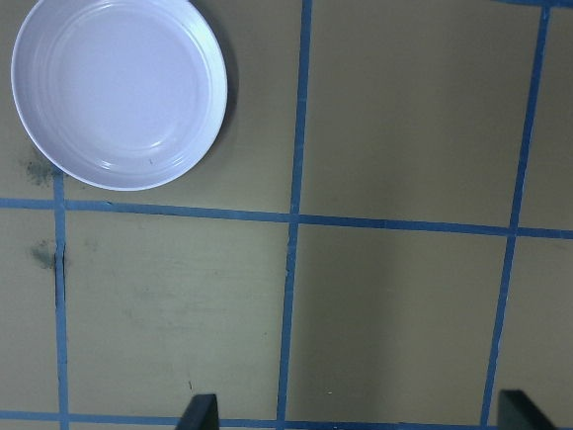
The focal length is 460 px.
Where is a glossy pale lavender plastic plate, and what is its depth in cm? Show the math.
Pixel: (120, 79)
Opposite edges: (14, 94), (226, 94)
Span in the image = 226 - 14 = 212 px
Real span ≈ 19.5 cm
Depth = focal length × real span / span in the image = 460 × 19.5 / 212 = 42.3 cm
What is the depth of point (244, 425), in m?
0.520
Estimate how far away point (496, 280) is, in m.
0.510
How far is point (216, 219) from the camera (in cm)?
47.9
